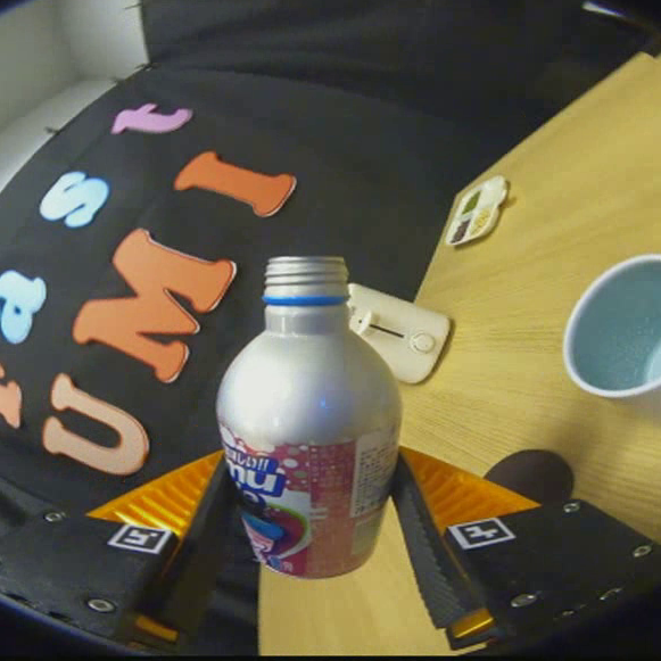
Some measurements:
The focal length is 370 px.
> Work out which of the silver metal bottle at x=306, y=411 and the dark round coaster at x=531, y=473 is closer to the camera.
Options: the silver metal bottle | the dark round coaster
the silver metal bottle
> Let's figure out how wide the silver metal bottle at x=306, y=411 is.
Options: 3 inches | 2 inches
2 inches
